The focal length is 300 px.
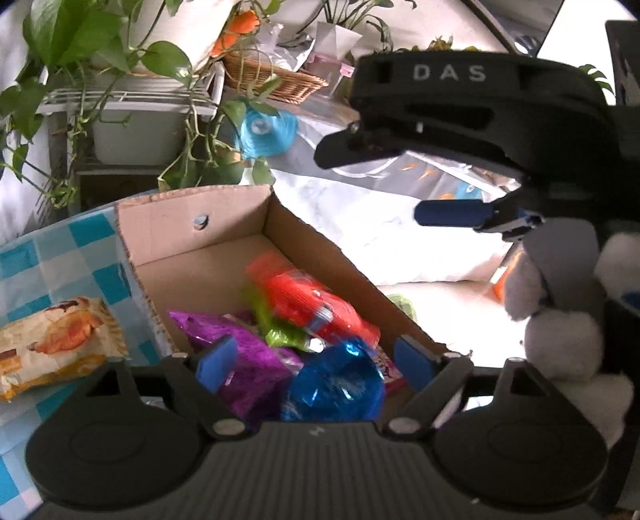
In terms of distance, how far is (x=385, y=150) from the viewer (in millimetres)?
107

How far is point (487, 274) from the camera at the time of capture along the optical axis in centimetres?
119.4

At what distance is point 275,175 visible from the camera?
48.4 centimetres

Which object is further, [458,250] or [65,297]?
[458,250]

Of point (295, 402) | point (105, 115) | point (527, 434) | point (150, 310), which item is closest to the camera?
point (527, 434)

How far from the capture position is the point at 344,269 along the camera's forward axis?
0.312m

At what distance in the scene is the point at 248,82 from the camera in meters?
0.382

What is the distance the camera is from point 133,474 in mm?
40

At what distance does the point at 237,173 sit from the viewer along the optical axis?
1.194 ft

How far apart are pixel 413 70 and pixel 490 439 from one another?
9.5cm

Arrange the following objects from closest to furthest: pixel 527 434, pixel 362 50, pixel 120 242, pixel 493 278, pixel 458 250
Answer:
pixel 527 434
pixel 120 242
pixel 362 50
pixel 458 250
pixel 493 278

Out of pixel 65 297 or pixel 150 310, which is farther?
pixel 65 297

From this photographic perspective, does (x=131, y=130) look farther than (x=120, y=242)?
Yes

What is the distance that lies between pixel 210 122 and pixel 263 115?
93 millimetres

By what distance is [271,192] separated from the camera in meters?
0.352

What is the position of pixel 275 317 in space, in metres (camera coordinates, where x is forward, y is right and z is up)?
(0.227, -0.032, -0.038)

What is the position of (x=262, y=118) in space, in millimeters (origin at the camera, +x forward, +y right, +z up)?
(398, -80, 223)

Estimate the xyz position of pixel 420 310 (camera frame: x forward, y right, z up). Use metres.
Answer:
(0.904, 0.332, -0.133)

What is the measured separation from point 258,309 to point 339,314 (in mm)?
65

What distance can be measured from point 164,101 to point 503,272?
1.426 metres

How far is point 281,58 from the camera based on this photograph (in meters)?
0.433

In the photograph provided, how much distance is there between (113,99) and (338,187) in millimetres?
423

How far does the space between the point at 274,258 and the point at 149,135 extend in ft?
1.279
